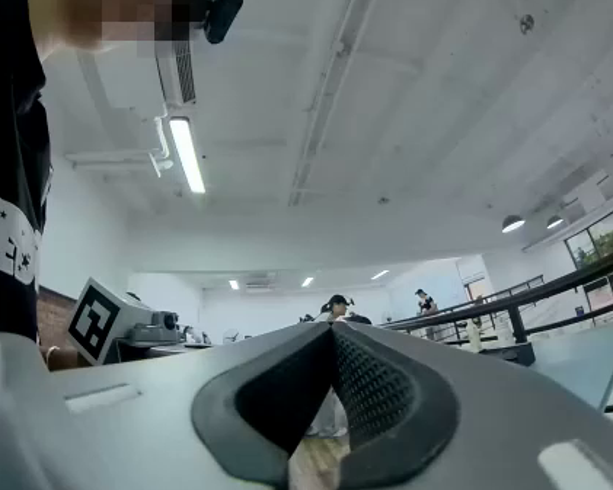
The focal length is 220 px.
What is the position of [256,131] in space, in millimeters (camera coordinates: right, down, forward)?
(-693, -1493, 2685)

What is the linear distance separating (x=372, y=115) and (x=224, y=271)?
11.138 feet

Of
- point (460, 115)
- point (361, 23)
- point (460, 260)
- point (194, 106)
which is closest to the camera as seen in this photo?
point (361, 23)

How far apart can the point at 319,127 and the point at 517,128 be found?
3.83 metres

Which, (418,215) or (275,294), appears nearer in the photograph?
(418,215)

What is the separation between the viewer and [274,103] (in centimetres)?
233.8

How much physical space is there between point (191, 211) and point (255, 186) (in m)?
1.30

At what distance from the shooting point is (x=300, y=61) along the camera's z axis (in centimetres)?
186.7

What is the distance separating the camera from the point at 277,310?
6.22 m

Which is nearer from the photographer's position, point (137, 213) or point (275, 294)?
point (137, 213)

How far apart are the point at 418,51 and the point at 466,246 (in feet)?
15.36

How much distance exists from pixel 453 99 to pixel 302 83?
2.25 m

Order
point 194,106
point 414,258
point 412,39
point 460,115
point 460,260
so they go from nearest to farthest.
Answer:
point 412,39 < point 194,106 < point 460,115 < point 414,258 < point 460,260

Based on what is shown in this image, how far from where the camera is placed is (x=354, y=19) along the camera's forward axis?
1.41 metres

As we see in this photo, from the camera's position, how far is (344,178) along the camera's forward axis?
3915mm

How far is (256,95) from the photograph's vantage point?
2200 millimetres

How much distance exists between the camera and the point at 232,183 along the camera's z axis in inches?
140.81

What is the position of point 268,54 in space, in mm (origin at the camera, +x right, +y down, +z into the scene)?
(-449, -1937, 1773)

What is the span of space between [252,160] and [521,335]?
3.59 meters

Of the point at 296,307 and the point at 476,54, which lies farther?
the point at 296,307

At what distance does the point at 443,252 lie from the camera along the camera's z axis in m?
4.58

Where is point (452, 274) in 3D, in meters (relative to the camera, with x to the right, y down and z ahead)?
(4.300, 0.984, 5.781)

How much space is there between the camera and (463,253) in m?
4.72
